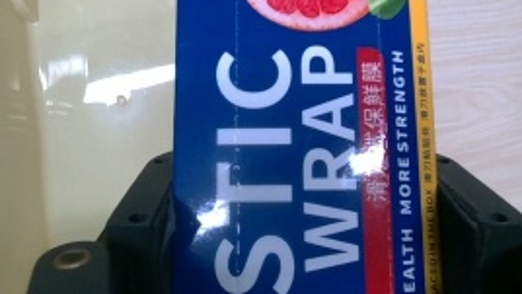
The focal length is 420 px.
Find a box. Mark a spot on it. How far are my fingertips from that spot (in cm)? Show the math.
Where the fingertips would meet: at (291, 182), depth ~ 11.4 cm
Box: at (308, 277), depth ~ 8.1 cm
Ahead = object depth - fingertip depth = 8.1 - 11.4 = -3.3 cm
Right of the fingertips ~ 0.1 cm
Down from the fingertips ~ 1.6 cm
Total distance = sqrt(ahead**2 + right**2 + down**2) = sqrt((-3.3)**2 + 0.1**2 + 1.6**2) = 3.7 cm
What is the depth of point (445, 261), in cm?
8.2
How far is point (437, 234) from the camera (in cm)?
8.3
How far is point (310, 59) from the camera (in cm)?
8.7
